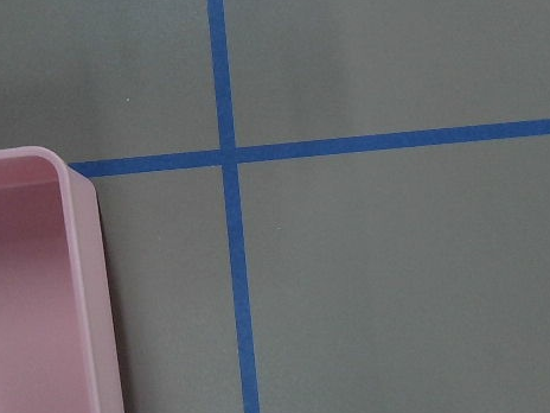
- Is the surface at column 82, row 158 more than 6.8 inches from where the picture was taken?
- Yes
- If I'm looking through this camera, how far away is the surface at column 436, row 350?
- 14.4 inches
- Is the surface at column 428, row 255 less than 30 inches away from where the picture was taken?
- Yes
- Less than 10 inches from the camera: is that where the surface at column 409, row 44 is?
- No
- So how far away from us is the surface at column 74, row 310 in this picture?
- 13.2 inches
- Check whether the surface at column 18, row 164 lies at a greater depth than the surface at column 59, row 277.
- No
